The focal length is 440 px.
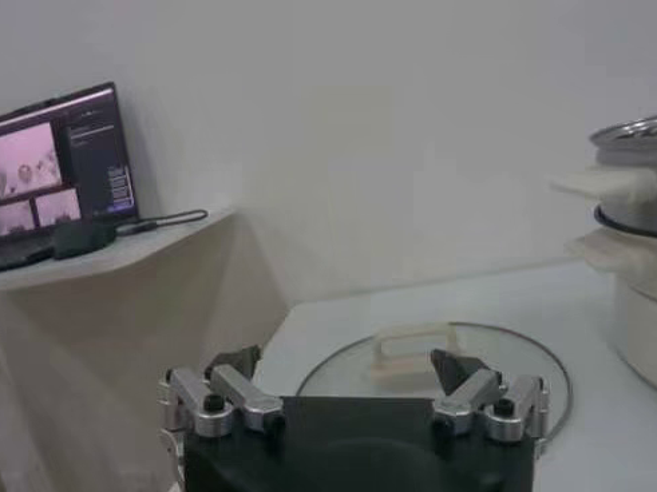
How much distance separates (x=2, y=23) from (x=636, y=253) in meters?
1.120

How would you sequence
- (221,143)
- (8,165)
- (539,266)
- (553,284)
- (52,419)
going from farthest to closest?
(52,419)
(8,165)
(221,143)
(539,266)
(553,284)

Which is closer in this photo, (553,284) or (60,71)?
(553,284)

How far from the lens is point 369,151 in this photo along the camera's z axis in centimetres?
74.7

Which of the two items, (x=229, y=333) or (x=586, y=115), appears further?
(x=229, y=333)

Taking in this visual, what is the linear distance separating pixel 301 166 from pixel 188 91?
253mm

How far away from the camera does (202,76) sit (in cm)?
79.3

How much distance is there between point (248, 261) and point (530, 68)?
0.571m

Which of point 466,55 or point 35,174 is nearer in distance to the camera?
point 466,55

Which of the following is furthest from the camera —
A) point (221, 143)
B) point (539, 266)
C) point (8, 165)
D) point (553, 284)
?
point (8, 165)

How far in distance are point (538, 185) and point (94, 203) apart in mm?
797

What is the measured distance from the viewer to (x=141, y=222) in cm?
69.0

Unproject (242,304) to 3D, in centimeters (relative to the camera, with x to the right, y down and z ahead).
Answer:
(-16.6, 11.3, 85.6)

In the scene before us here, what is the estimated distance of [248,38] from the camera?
0.759m

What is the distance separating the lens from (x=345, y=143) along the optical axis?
75.4cm

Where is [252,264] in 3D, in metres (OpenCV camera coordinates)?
(-0.145, 0.035, 0.837)

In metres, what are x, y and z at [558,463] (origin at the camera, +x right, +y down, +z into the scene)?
(0.175, 0.166, 0.331)

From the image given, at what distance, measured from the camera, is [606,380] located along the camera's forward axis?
406 millimetres

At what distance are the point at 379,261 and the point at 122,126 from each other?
0.539m

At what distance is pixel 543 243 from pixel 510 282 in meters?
0.094

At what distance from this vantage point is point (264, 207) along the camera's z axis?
2.662ft

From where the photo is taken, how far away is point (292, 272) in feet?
2.697

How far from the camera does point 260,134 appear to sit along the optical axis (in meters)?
0.787
